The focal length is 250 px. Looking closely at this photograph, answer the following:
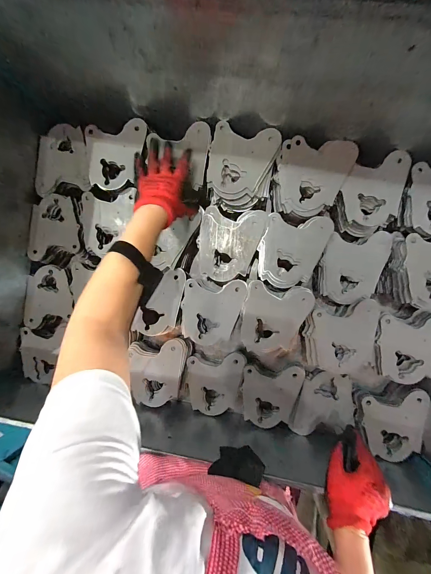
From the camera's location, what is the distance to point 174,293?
1.794ft

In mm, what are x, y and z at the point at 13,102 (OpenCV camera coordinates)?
(-401, -367, 500)

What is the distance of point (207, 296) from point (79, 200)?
0.360 metres

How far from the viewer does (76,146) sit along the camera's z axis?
0.557m

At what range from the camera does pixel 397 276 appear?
1.664 feet

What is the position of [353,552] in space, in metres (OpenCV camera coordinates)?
(0.192, 0.369, 0.349)

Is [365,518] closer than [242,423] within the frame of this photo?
Yes

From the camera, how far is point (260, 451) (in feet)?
1.857

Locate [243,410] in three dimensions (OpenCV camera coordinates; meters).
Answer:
(0.064, 0.280, 0.568)

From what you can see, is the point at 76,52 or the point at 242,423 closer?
the point at 76,52

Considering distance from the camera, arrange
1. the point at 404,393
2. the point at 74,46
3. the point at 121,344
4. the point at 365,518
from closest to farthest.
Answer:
1. the point at 121,344
2. the point at 365,518
3. the point at 74,46
4. the point at 404,393

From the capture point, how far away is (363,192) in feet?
1.668

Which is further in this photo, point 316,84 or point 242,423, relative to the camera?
point 242,423

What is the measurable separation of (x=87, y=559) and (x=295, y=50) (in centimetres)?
52.5

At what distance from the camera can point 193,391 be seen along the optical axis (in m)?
0.591

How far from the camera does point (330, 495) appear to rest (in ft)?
1.281

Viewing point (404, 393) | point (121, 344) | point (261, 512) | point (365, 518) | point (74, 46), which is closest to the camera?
point (261, 512)

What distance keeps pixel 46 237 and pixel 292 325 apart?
0.591 meters

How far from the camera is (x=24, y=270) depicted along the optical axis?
586 millimetres

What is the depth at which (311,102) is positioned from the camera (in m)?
0.417

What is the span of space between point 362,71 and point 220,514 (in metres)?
0.547

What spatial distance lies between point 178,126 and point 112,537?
0.665 metres

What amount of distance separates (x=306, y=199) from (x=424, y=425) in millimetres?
523
